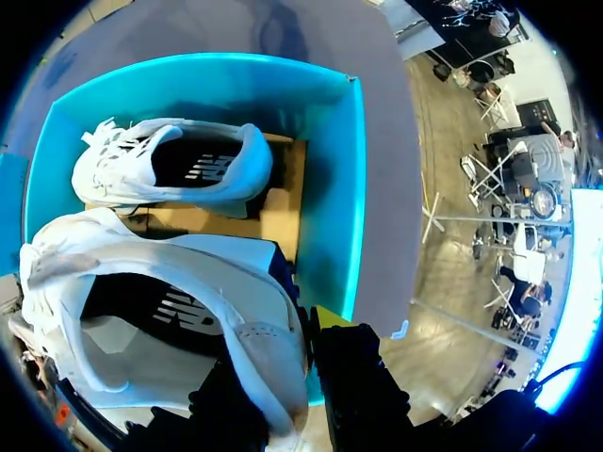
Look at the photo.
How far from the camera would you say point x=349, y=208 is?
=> Roughly 140 mm.
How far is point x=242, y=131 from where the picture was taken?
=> Roughly 136 mm.
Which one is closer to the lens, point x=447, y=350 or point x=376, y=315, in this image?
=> Point x=376, y=315.
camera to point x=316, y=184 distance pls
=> Roughly 214 mm.
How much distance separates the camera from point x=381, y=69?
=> Roughly 299 mm.
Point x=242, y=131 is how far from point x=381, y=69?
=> Roughly 389 mm.
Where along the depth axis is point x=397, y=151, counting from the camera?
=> Roughly 309 mm.
